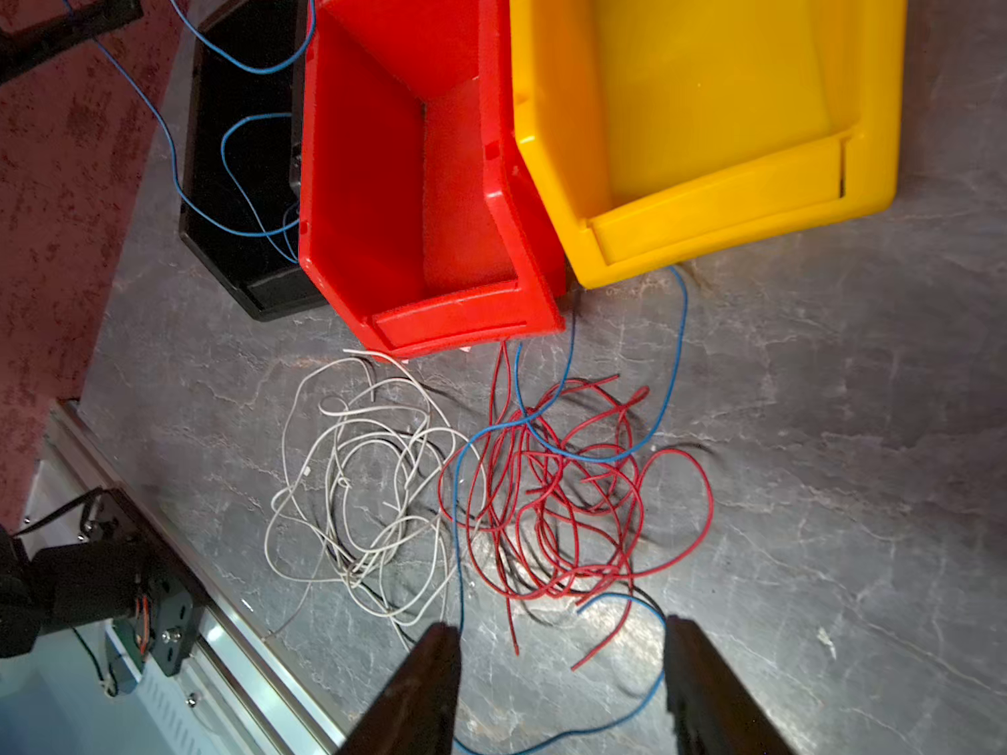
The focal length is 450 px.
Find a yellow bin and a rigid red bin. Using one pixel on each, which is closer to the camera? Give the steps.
Yellow bin: at (707, 121), depth ≈ 21.5 cm
Rigid red bin: at (431, 252), depth ≈ 28.7 cm
Depths: 21.5 < 28.7
Closer: yellow bin
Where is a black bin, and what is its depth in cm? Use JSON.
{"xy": [253, 29], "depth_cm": 29.7}
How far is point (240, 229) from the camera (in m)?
0.31
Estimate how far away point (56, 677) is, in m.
0.47
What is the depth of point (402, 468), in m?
0.29
